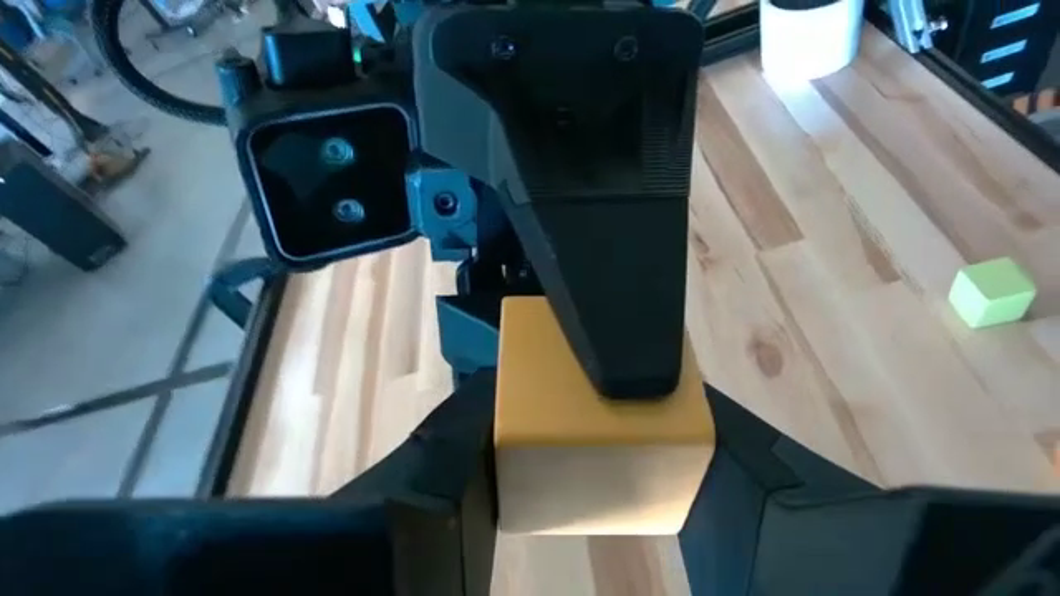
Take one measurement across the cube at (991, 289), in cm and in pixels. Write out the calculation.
True span ≈ 4.1 cm
Opposite edges: (984, 261), (1000, 323)
Span in the image = √((1000 - 984)² + (323 - 261)²) = 64 px
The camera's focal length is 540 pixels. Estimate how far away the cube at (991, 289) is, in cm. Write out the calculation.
Distance from the camera = focal length × true span / span in the image = 540 × 4.1 / 64 = 34.6 cm
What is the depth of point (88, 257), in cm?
297.7
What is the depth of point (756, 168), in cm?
51.8
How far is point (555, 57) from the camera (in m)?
0.108
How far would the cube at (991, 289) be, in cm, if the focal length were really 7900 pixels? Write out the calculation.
Distance from the camera = focal length × true span / span in the image = 7900 × 4.1 / 64 = 506.1 cm
